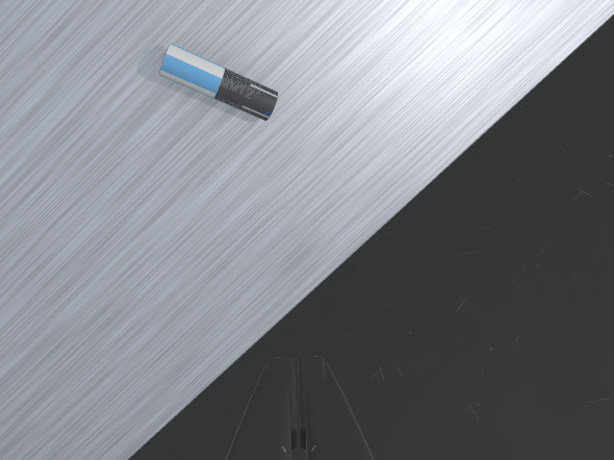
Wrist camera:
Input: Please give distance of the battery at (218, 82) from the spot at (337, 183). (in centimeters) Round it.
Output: The spot at (337, 183) lies at a distance from the battery at (218, 82) of about 10 cm.
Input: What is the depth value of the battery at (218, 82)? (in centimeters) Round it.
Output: From where the picture was taken, the battery at (218, 82) is about 25 cm away.
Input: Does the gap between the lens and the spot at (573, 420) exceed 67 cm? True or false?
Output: false
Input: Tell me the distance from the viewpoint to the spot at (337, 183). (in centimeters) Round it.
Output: The spot at (337, 183) has a depth from the camera of 31 cm.
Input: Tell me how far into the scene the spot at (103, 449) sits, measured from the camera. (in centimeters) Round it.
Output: The distance from the camera to the spot at (103, 449) is 33 cm.
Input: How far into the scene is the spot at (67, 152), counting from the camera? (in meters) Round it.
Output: The spot at (67, 152) lies at roughly 0.26 m from the camera.
